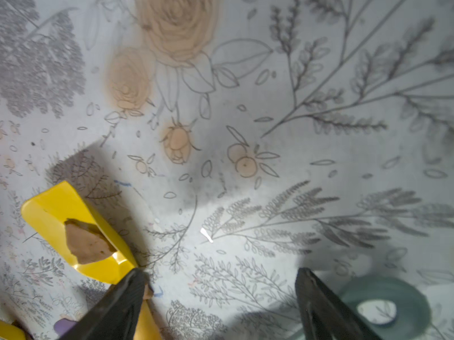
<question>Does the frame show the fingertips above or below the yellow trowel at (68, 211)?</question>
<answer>below</answer>
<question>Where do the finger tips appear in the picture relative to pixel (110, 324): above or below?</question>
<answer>above</answer>
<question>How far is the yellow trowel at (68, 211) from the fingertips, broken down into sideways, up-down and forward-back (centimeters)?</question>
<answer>left 10.4 centimeters, up 0.6 centimeters, forward 4.0 centimeters</answer>
